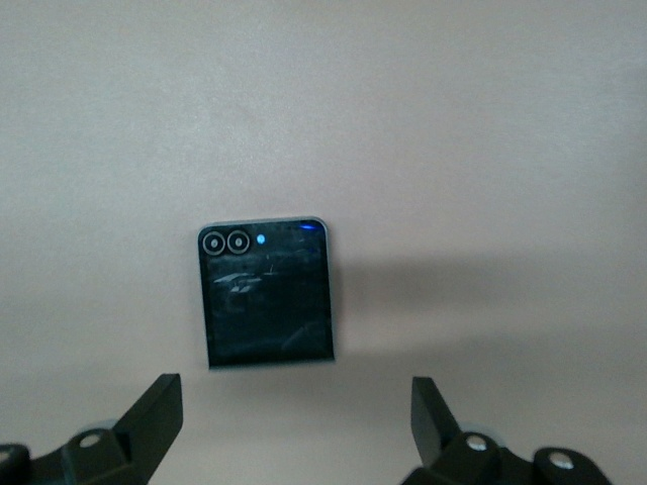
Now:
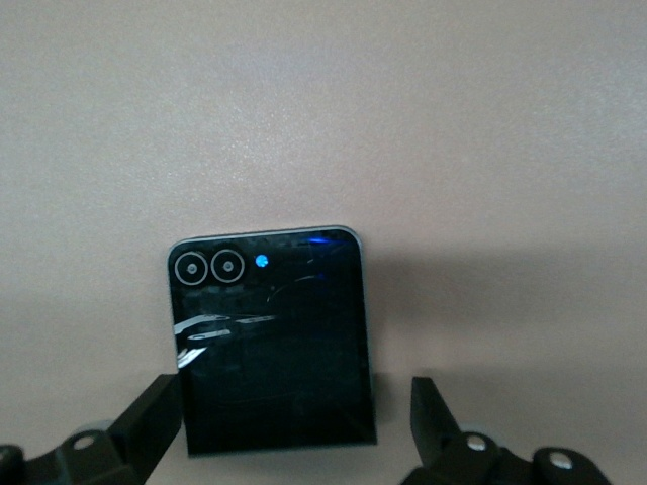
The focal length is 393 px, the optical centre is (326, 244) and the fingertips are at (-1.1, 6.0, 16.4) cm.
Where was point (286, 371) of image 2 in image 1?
[275, 314]
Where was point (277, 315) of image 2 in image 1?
[270, 276]
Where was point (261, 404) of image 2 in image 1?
[258, 336]
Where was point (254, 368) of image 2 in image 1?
[255, 310]
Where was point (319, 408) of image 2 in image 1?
[297, 339]
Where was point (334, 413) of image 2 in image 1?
[306, 342]
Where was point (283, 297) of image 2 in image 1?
[275, 265]
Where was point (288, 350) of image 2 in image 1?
[277, 300]
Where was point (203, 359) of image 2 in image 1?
[221, 304]
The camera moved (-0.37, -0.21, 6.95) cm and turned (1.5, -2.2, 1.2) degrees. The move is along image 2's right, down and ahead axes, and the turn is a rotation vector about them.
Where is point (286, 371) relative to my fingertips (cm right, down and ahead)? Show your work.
Same point in image 1: (275, 314)
Lens distortion: small
With the camera's turn undone = (275, 314) rotated by (-1.5, 2.2, -1.2) degrees = (292, 325)
Disparity in y = 325 - 371 = -46 px
Pixels from centre = 325 - 244 = 81 px
Depth = (focal length * move down - pixels from centre * move ahead) / disparity = (393 * (-0.21) - 81 * 6.95) / (-46) = (-82.53 - 562.95) / (-46) = -645.48 / (-46) = 14.0 cm
Right of the camera = (x - centre x) * depth / focal length = (286 - 326) * 14.0 / 393 = -1.4 cm
Down from the camera = (y - centre y) * depth / focal length = (371 - 244) * 14.0 / 393 = 4.5 cm
Offset = (right, down, depth) - fingertips = (-1.4, 4.5, 14.0) - (-1.1, 6.0, 16.4) = (-0.3, -1.5, -2.4) cm
Between the fingers? maybe
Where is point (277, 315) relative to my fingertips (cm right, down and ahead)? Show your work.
Same point in image 1: (270, 276)
Lens distortion: small
With the camera's turn undone = (270, 276) rotated by (-1.5, 2.2, -1.2) degrees = (286, 287)
Disparity in y = 287 - 315 = -28 px
Pixels from centre = 287 - 244 = 43 px
Depth = (focal length * move down - pixels from centre * move ahead) / disparity = (393 * (-0.21) - 43 * 6.95) / (-28) = (-82.53 - 298.85) / (-28) = -381.38 / (-28) = 13.6 cm
Right of the camera = (x - centre x) * depth / focal length = (277 - 326) * 13.6 / 393 = -1.7 cm
Down from the camera = (y - centre y) * depth / focal length = (315 - 244) * 13.6 / 393 = 2.5 cm
Offset = (right, down, depth) - fingertips = (-1.7, 2.5, 13.6) - (-1.1, 6.0, 16.4) = (-0.6, -3.5, -2.8) cm
Between the fingers? no
